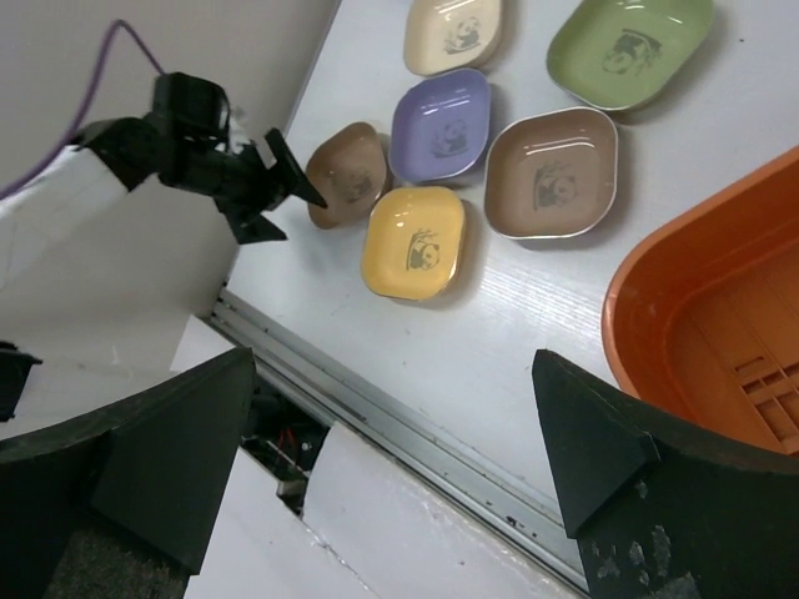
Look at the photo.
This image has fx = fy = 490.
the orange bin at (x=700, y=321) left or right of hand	Right.
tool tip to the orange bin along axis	18.0 cm.
